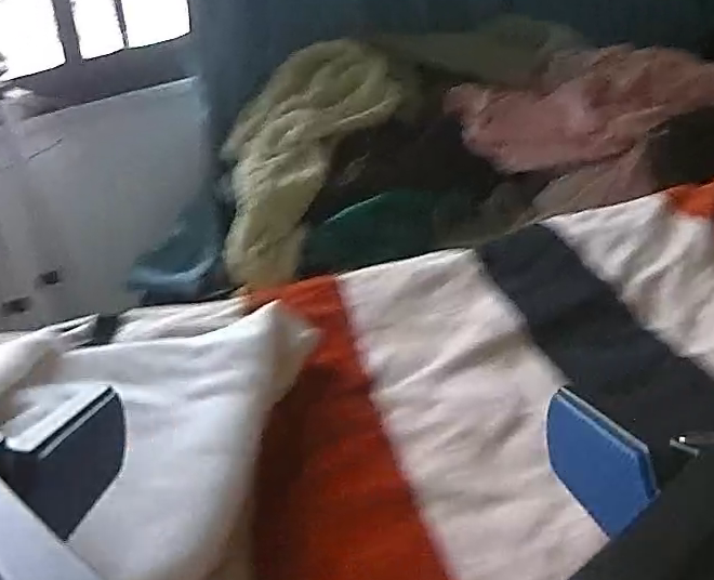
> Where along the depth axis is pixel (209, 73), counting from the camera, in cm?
164.3cm.
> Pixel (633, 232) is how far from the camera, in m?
0.688m or so.
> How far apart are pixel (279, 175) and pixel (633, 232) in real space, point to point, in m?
Approximately 0.837m.
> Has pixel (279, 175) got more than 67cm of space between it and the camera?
Yes
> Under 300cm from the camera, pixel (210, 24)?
Yes
